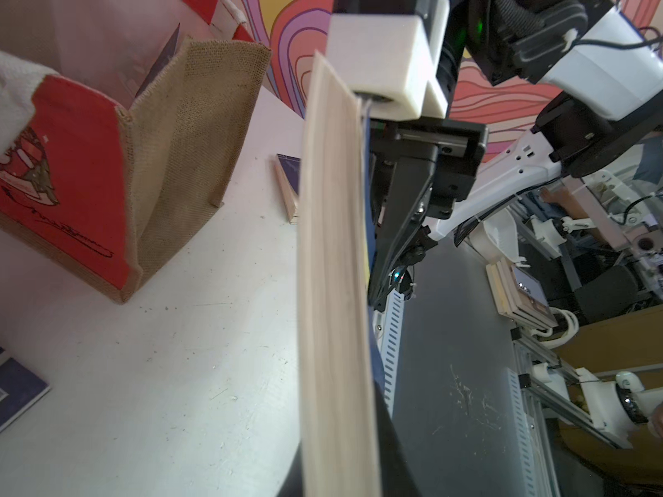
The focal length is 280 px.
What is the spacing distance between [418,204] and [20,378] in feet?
1.144

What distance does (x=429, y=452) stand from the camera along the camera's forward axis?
439 millimetres

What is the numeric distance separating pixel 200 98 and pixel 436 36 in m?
0.229

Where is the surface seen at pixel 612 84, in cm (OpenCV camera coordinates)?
(27.8, -15.2, 26.0)

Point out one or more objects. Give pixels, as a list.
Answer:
- page block [331,258]

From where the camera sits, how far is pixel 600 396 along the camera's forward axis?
72.5 cm

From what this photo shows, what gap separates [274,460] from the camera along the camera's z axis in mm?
328

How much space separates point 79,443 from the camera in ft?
0.846

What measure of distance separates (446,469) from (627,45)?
54.5 centimetres

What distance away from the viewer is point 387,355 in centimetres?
48.1

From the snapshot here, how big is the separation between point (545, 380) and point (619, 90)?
70.4 centimetres

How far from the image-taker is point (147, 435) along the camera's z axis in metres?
0.283

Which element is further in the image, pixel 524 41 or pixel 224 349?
pixel 224 349

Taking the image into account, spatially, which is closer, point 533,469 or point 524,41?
point 524,41

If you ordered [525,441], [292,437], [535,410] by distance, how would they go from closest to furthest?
[292,437] < [525,441] < [535,410]

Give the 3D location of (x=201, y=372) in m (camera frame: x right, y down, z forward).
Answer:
(-0.150, 0.134, 0.331)

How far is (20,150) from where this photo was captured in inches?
8.82

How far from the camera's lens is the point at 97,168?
200 millimetres
